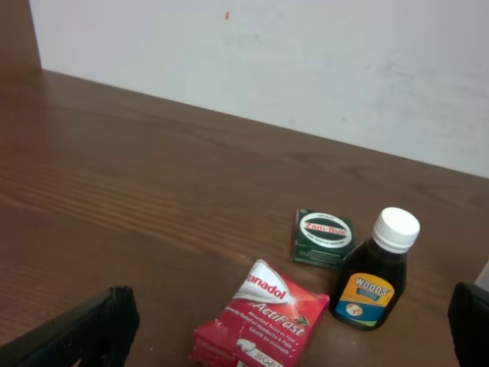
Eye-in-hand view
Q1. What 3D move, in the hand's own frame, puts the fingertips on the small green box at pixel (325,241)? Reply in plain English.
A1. It's 4.1 cm right, 12.7 cm down and 20.5 cm forward.

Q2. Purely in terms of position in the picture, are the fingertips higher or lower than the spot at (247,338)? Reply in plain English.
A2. In the picture, the fingertips appear higher than the spot at (247,338).

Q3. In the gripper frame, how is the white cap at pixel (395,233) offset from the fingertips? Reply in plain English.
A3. Measured from the fingertips in the gripper's own frame, the white cap at pixel (395,233) lies 7.7 cm right, 6.0 cm down and 12.1 cm forward.

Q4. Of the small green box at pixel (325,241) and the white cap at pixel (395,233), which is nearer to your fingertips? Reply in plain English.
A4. Closest is the white cap.

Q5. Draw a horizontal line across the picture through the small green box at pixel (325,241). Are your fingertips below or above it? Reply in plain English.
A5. In the picture, the fingertips are below the small green box at pixel (325,241).

